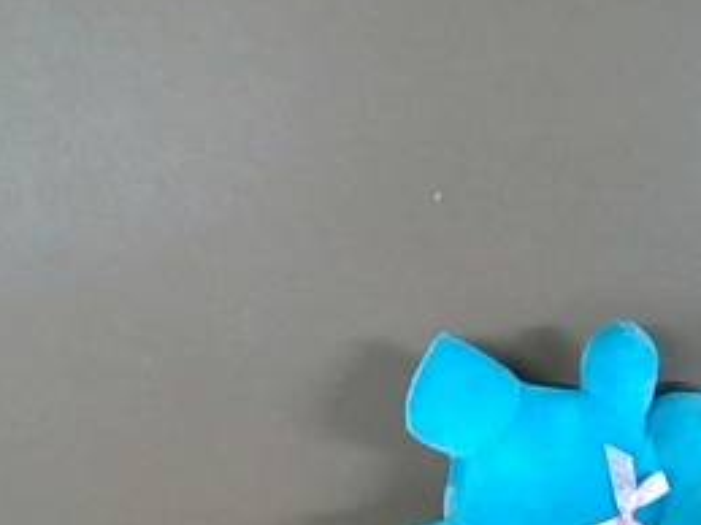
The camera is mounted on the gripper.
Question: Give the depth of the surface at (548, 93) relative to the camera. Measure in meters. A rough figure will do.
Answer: 0.53 metres

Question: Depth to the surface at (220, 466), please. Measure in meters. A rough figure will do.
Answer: 0.54 metres

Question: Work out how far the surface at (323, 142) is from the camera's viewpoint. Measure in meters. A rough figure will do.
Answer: 0.54 metres

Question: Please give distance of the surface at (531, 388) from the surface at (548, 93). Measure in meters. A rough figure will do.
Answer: 0.14 metres

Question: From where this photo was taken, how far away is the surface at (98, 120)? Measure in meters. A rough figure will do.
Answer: 0.54 metres

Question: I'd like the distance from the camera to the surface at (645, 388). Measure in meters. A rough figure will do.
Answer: 0.51 metres

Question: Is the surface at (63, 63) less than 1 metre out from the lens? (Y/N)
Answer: Y

